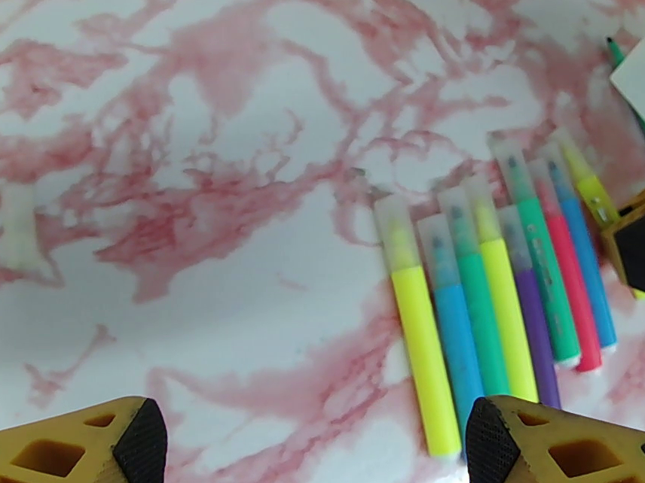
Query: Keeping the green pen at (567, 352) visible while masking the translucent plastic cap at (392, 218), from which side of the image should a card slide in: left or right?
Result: left
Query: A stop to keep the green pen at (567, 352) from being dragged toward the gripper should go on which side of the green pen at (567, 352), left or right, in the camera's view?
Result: left
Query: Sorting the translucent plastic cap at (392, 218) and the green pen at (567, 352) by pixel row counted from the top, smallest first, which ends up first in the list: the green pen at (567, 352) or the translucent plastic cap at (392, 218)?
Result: the translucent plastic cap
